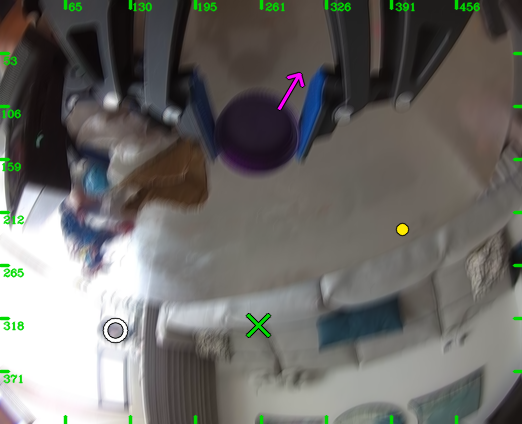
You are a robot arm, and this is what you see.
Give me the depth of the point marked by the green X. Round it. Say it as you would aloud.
one hundred thirty-eight centimetres

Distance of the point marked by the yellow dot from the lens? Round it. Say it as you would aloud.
thirty-nine centimetres

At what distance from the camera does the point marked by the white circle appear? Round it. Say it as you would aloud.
two hundred twenty-two centimetres

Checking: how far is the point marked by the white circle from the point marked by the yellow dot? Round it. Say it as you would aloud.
three hundred sixty centimetres

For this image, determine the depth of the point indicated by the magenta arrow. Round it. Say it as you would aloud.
fifteen centimetres

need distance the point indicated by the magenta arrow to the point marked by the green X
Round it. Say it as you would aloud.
one hundred fifty-six centimetres

